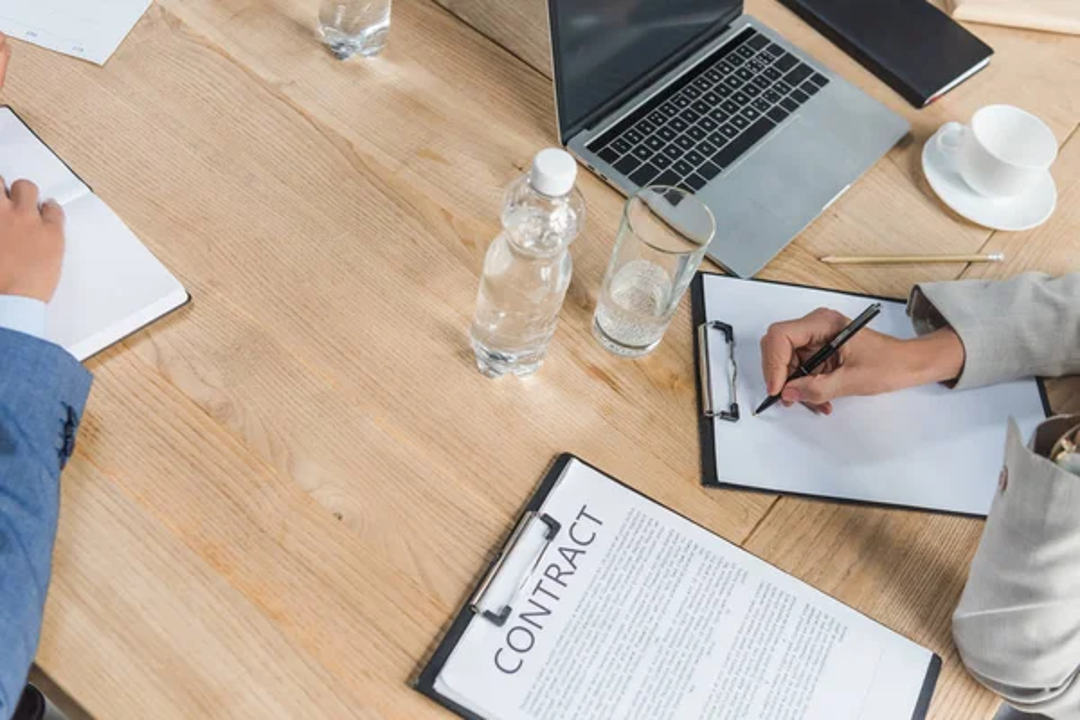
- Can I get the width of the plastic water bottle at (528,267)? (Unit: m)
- 0.07 metres
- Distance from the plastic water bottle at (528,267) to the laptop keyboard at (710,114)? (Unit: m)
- 0.31 metres
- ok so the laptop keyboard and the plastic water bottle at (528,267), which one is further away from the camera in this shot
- the laptop keyboard
